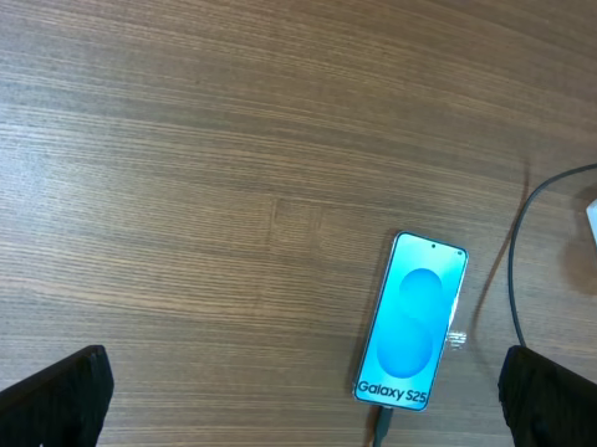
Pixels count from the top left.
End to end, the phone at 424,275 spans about 5.7 in.
